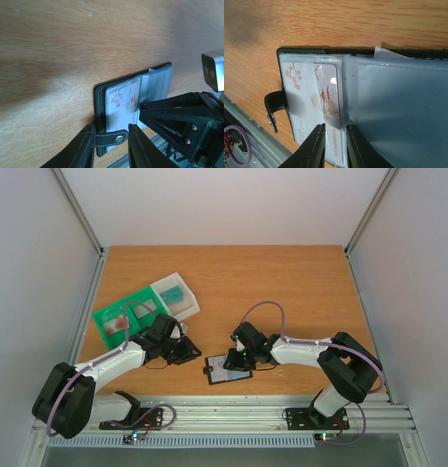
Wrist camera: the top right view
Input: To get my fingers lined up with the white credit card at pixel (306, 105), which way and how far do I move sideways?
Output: Approximately 0.024 m to the left.
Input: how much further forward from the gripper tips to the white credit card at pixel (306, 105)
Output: Something like 0.022 m.
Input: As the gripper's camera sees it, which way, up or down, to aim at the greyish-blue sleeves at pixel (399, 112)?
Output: Go up.
